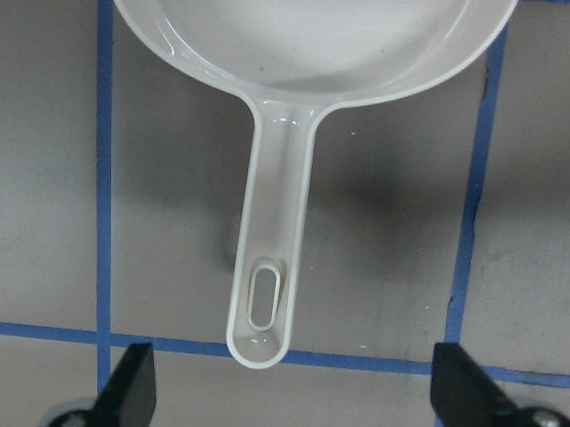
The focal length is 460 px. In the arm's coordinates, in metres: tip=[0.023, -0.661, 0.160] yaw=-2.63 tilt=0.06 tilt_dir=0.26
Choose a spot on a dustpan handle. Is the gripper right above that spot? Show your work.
Dustpan handle: pixel (268, 257)
Spot straight below the gripper: (295, 289)
Error right in the picture: about -0.014 m
Error up in the picture: about 0.012 m
Picture right, in the arm's axes = (cos(yaw), sin(yaw)) = (cos(-2.63), sin(-2.63)) = (-0.872, -0.490)
Picture up, in the arm's axes = (-sin(yaw), cos(yaw)) = (0.490, -0.872)
Move = error right * picture right + error up * picture up = -0.014 * (-0.872, -0.490) + 0.012 * (0.490, -0.872) = (0.018, -0.004) m
Target = tip + move = (0.023, -0.661) + (0.018, -0.004) = (0.041, -0.665) m
Length of the move = sqrt(0.018^2 + (-0.004)^2) = 0.018 m
Lined up (within 0.02 m)? 0.018 < 0.02, so yes
